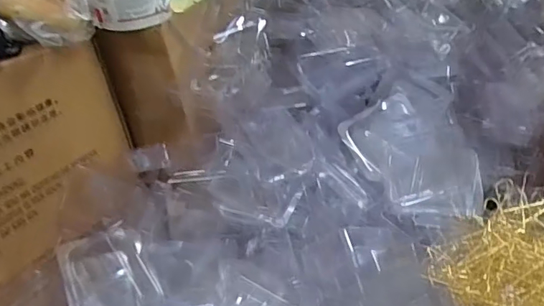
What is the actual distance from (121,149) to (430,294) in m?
0.36

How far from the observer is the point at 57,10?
48.4cm

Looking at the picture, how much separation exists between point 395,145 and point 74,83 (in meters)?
0.34

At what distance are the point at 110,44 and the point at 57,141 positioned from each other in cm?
11.2

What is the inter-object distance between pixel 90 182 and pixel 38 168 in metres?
0.06

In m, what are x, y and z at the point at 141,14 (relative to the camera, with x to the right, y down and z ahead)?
(-0.126, -0.136, 0.528)

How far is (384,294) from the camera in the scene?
0.47 metres

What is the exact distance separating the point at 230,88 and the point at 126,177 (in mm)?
158

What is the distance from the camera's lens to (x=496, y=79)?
609 mm

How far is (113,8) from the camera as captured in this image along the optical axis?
0.53 m

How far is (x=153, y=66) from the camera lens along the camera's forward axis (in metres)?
0.55

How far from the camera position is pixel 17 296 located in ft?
1.67

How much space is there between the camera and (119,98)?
58.3 cm

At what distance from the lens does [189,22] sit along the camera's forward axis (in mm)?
578

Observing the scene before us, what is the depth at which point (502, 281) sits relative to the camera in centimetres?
40.8

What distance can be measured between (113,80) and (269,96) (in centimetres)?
16.7

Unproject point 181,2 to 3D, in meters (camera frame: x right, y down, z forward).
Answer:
(-0.094, -0.162, 0.572)

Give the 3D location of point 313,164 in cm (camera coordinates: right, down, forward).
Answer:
(4.7, 1.3, 54.7)
